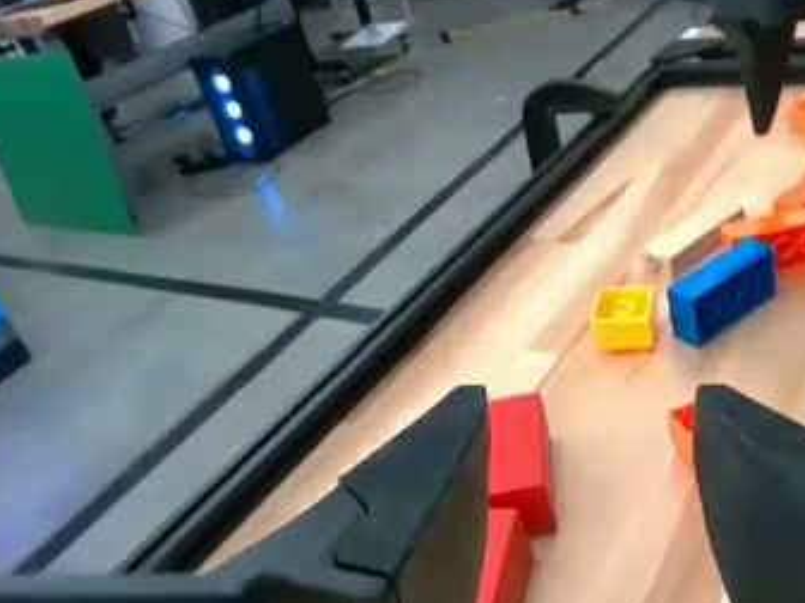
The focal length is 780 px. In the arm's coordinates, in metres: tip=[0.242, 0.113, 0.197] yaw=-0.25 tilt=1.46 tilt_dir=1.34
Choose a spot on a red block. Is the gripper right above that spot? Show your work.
Red block: pixel (516, 463)
Where the gripper would land: below the image
Error right in the image ≈ -0.043 m
Error up in the image ≈ 0.179 m
Image right, in the arm's axes = (cos(yaw), sin(yaw)) = (cos(-0.25), sin(-0.25)) = (0.969, -0.247)
Image up, in the arm's axes = (-sin(yaw), cos(yaw)) = (0.247, 0.969)
Move = error right × image right + error up × image up = -0.043 × (0.969, -0.247) + 0.179 × (0.247, 0.969) = (0.003, 0.184) m
New position = tip + move = (0.242, 0.113) + (0.003, 0.184) = (0.245, 0.297) m
Length of the move = √(0.003² + 0.184²) = 0.184 m
Lined up (within 0.02 m)? 0.184 ≥ 0.02, so no
